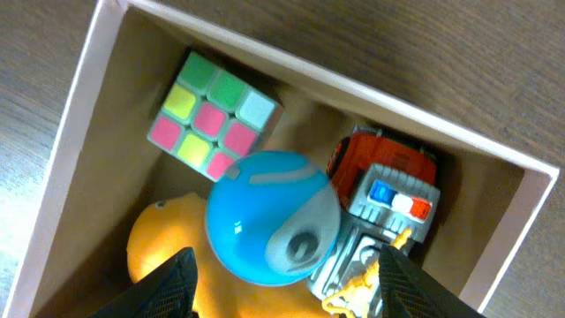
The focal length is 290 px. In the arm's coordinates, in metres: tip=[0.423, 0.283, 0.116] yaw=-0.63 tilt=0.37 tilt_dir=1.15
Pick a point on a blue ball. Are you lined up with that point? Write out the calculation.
Blue ball: pixel (274, 203)
Where the gripper would land: (284, 239)
Gap right in the image ≈ -0.004 m
Gap up in the image ≈ 0.014 m
Image right, in the arm's axes = (cos(yaw), sin(yaw)) = (cos(-0.63), sin(-0.63)) = (0.808, -0.589)
Image up, in the arm's axes = (-sin(yaw), cos(yaw)) = (0.589, 0.808)
Move = gap right · image right + gap up · image up = -0.004 · (0.808, -0.589) + 0.014 · (0.589, 0.808) = (0.005, 0.014) m
Goal = tip + move = (0.423, 0.283) + (0.005, 0.014) = (0.428, 0.297) m
Length of the move = √(0.005² + 0.014²) = 0.015 m
Lined up (within 0.02 m)? 0.015 < 0.02, so yes
